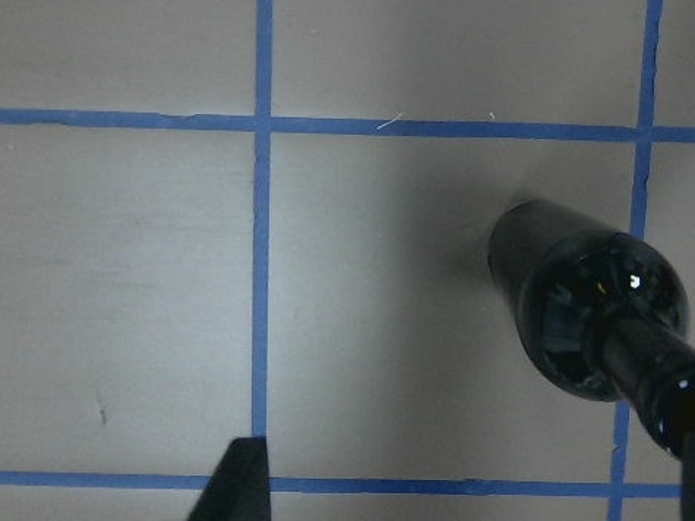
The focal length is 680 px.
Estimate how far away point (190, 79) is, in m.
0.421
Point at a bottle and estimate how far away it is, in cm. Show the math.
Pixel: (597, 300)
Endpoints: (542, 372), (685, 295)
Span in the image = √((685 - 542)² + (372 - 295)²) = 162 px
Physical span ≈ 6.6 cm
Depth = focal length × physical span / span in the image = 680 × 6.6 / 162 = 27.7 cm
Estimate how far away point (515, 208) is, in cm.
43.2
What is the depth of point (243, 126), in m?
0.425
